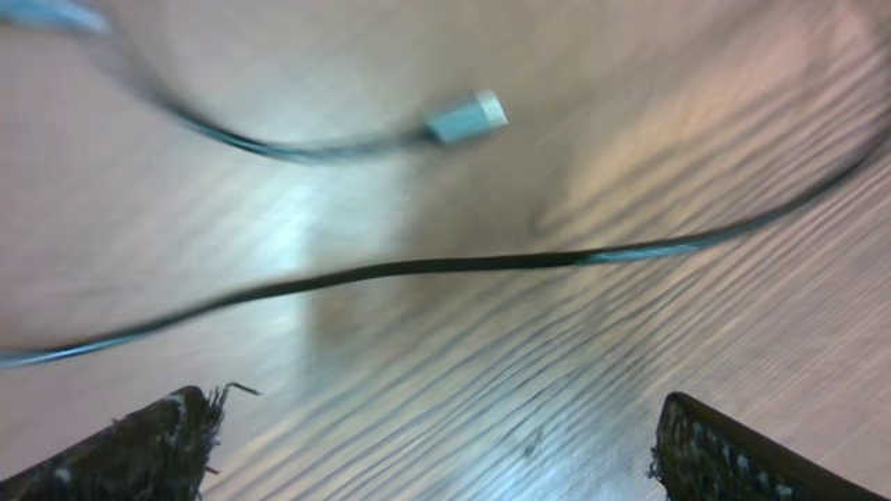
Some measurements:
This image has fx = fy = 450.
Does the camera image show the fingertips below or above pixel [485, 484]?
above

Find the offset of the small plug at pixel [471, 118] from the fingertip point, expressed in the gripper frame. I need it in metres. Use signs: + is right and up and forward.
(0.012, 0.042, 0.125)

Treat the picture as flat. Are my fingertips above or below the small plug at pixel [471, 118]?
below

